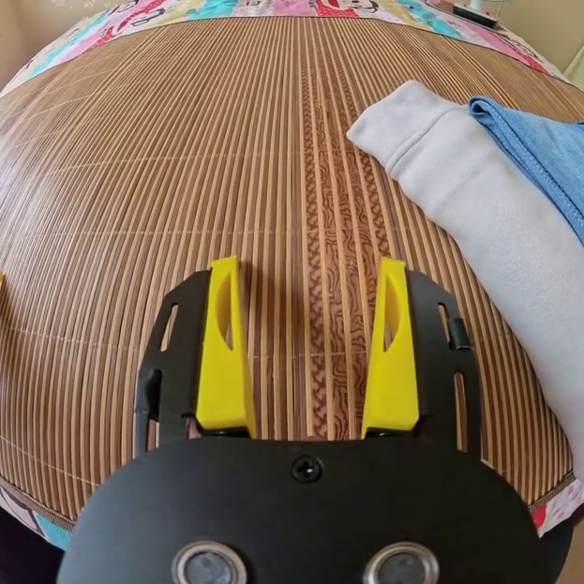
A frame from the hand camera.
**Straight-line distance, point (362, 268) to point (500, 167)?
[A] 5.3 cm
[B] 10.6 cm
[C] 20.8 cm**
B

**Using depth, how far is point (502, 391) from point (274, 402)?
[A] 13.6 cm
[B] 7.9 cm**
A

**Please determine how far apart point (478, 219) and point (143, 308) are.
[A] 20.3 cm
[B] 30.6 cm
[C] 13.4 cm
[D] 46.1 cm**
A

**Tell me the distance from the viewpoint to point (362, 268).
[A] 15.5 cm
[B] 49.1 cm
[C] 27.6 cm**
A

**Report the depth value at point (143, 308).
[A] 34.8 cm
[B] 22.5 cm
[C] 14.5 cm**
C

**How far away does point (274, 402) sit from the point where this was shot?
[A] 12.9 cm
[B] 6.3 cm**
A

